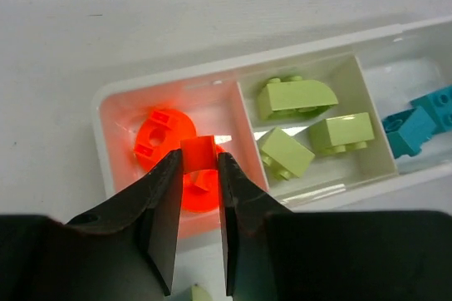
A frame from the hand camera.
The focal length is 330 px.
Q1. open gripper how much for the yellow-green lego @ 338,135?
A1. 2.4 cm.

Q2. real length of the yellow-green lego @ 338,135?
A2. 4.4 cm.

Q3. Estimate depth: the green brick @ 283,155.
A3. 20.8 cm.

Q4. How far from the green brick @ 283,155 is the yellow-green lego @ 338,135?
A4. 4.1 cm.

